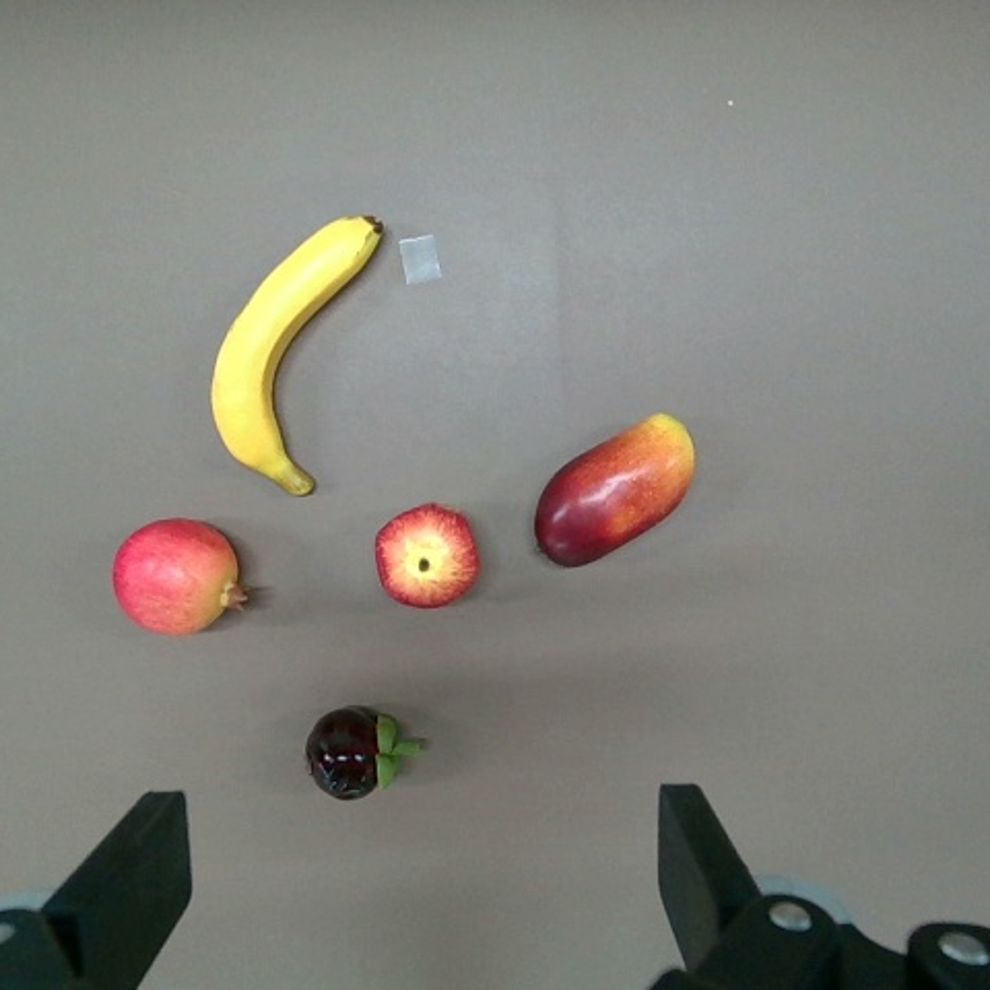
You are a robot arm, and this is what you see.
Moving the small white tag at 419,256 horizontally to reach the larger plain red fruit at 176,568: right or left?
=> Left.
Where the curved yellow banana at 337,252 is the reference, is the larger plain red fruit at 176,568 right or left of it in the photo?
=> Left.
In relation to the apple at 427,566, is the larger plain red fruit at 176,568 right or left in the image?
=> Left.
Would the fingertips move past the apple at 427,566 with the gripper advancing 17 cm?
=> No.
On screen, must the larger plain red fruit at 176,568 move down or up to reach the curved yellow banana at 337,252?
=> Up.
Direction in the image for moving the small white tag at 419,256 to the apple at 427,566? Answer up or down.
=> Down.
